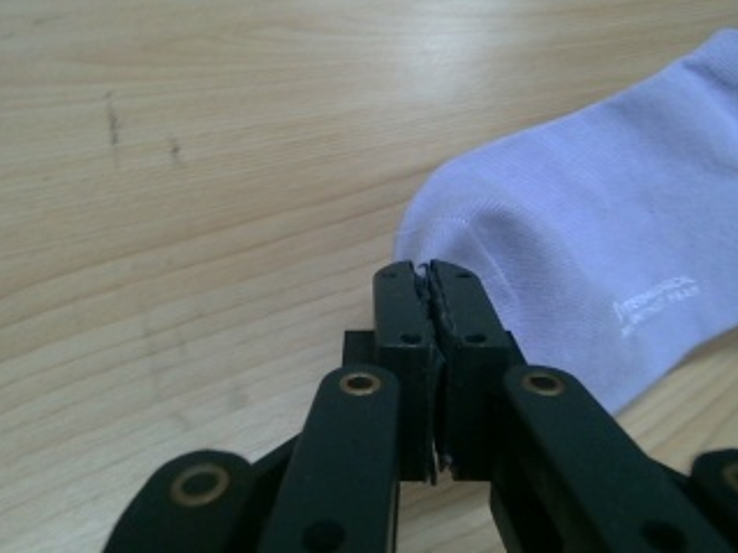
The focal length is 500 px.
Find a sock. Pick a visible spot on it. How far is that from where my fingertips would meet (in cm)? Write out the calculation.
Where the fingertips would meet: at (413, 309), depth ≈ 11.4 cm
Sock: at (651, 223), depth ≈ 15.6 cm
Ahead = object depth - fingertip depth = 15.6 - 11.4 = 4.2 cm
Right of the fingertips ≈ 7.8 cm
Down from the fingertips ≈ -2.4 cm
Straight-line distance = sqrt(ahead^2 + right^2 + down^2) = sqrt(4.2^2 + 7.8^2 + (-2.4)^2) = 9.2 cm
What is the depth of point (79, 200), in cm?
17.5
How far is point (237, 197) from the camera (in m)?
0.182
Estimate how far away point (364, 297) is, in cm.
16.7
